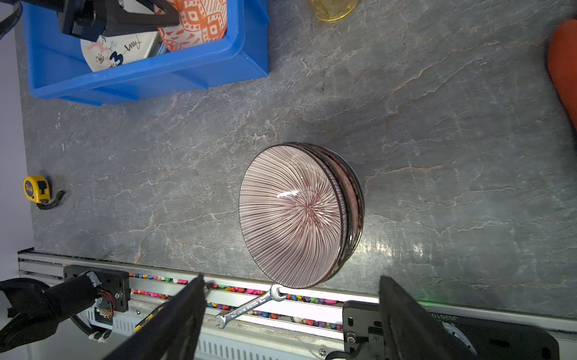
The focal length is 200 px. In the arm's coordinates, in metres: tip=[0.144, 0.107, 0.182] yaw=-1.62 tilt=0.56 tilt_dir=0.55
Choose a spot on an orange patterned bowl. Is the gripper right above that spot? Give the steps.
Orange patterned bowl: at (201, 28)
Where the gripper would land: (318, 240)
Gap right in the image: about -0.153 m
Gap up in the image: about 0.214 m
Image right, in the arm's axes = (cos(yaw), sin(yaw)) = (cos(-1.62), sin(-1.62)) = (-0.049, -0.999)
Image up, in the arm's axes = (-sin(yaw), cos(yaw)) = (0.999, -0.049)
Move = gap right * image right + gap up * image up = -0.153 * (-0.049, -0.999) + 0.214 * (0.999, -0.049) = (0.221, 0.142) m
Target = tip + move = (0.144, 0.107) + (0.221, 0.142) = (0.365, 0.249) m
Length of the move = sqrt(0.221^2 + 0.142^2) = 0.263 m
Lined up (within 0.02 m)? 0.263 >= 0.02, so no
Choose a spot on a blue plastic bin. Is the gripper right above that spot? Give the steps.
Blue plastic bin: at (123, 79)
Where the gripper would land: (318, 240)
Gap right in the image: about -0.238 m
Gap up in the image: about 0.154 m
Image right, in the arm's axes = (cos(yaw), sin(yaw)) = (cos(-1.62), sin(-1.62)) = (-0.049, -0.999)
Image up, in the arm's axes = (-sin(yaw), cos(yaw)) = (0.999, -0.049)
Move = gap right * image right + gap up * image up = -0.238 * (-0.049, -0.999) + 0.154 * (0.999, -0.049) = (0.166, 0.230) m
Target = tip + move = (0.144, 0.107) + (0.166, 0.230) = (0.310, 0.337) m
Length of the move = sqrt(0.166^2 + 0.230^2) = 0.284 m
Lined up (within 0.02 m)? 0.284 >= 0.02, so no
